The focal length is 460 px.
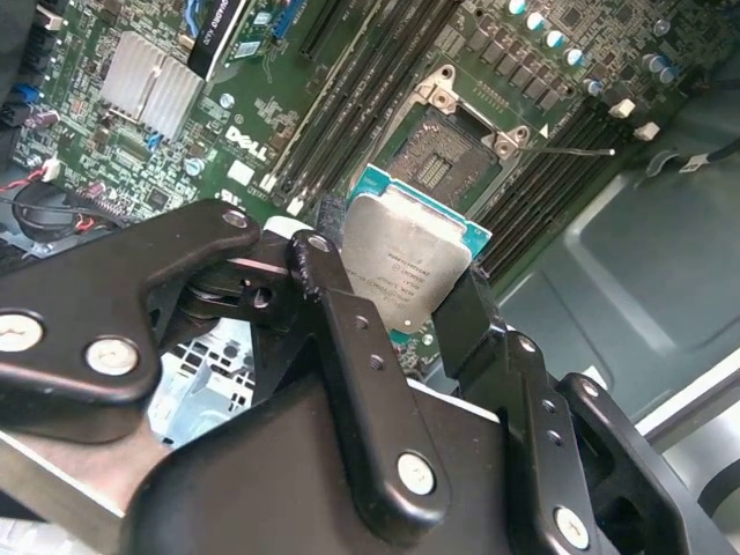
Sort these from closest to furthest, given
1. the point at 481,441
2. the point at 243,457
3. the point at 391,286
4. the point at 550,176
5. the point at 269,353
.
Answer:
the point at 243,457 → the point at 481,441 → the point at 269,353 → the point at 391,286 → the point at 550,176

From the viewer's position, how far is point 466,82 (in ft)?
0.84

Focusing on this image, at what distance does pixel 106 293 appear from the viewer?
0.222 ft

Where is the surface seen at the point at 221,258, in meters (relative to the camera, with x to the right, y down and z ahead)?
(-0.030, -0.003, 0.094)

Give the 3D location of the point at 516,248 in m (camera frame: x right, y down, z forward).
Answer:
(0.098, -0.018, 0.302)

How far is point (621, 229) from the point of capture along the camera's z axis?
258mm

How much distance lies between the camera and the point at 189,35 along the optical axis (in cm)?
24.8

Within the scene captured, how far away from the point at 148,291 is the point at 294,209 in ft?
0.68

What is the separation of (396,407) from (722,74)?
0.941ft

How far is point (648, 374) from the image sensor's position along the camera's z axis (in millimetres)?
191

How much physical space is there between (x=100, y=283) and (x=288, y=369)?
0.04 m

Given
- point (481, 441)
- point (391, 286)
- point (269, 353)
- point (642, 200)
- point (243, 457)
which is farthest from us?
point (642, 200)

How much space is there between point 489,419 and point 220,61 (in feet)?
0.57

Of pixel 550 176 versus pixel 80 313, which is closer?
pixel 80 313

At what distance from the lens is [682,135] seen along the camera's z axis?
9.87 inches

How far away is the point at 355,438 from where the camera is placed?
0.212 ft

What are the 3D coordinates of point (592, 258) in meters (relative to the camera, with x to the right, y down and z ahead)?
(0.130, -0.010, 0.264)

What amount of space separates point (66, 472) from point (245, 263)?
5.4cm

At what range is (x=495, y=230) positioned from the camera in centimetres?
29.5

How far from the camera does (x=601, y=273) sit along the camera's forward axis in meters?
0.25

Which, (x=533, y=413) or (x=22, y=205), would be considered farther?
(x=22, y=205)

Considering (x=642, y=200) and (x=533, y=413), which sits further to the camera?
(x=642, y=200)

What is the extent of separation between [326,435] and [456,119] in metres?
0.23
